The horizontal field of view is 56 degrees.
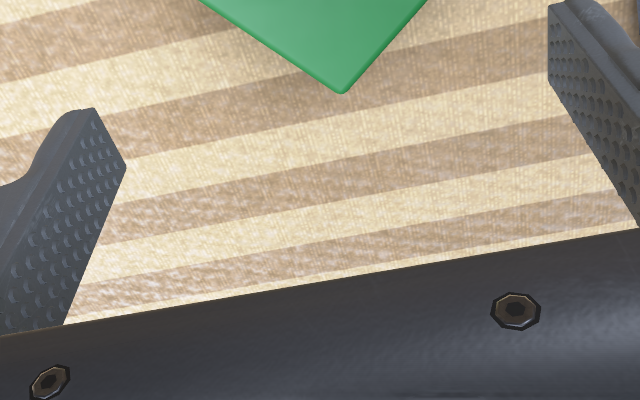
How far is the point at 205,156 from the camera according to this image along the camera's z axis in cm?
31.6

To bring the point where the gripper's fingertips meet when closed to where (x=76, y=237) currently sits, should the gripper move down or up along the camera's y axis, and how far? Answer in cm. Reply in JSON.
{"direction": "down", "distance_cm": 3.5}

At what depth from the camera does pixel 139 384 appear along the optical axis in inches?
2.49

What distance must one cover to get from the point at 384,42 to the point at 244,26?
5.5 cm

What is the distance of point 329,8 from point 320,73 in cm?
2.8

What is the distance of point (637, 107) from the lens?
0.329 feet

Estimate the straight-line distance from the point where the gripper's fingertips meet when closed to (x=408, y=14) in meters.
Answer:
0.10

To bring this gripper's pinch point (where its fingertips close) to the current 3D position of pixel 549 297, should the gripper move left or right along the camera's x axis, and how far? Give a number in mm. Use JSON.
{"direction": "right", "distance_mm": 23}

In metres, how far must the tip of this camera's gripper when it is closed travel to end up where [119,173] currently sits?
0.06

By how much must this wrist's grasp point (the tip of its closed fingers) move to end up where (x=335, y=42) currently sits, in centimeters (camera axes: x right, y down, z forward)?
(0.7, -3.6, 8.9)

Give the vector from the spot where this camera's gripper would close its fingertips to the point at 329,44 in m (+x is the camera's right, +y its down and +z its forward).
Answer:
(0.004, -0.035, 0.089)

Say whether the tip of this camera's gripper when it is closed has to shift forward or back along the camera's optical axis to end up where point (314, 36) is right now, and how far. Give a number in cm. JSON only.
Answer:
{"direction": "forward", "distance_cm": 8.7}

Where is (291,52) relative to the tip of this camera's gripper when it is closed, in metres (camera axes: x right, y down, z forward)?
(-0.011, -0.032, 0.091)

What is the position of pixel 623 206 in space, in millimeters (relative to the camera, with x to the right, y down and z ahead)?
(172, 4, 341)

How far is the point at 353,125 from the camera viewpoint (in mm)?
305

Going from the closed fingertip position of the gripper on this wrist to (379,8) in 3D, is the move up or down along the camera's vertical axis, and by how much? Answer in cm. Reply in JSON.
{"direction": "up", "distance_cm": 4.7}

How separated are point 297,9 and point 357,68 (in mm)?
35

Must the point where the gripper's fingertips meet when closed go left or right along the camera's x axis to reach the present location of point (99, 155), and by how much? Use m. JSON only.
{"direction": "left", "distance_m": 0.054}

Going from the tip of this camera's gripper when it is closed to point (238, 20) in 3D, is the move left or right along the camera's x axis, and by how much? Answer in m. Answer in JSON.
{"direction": "left", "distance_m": 0.031}

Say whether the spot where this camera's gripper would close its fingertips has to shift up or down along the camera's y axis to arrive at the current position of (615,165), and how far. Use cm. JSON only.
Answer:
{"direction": "down", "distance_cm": 2.0}
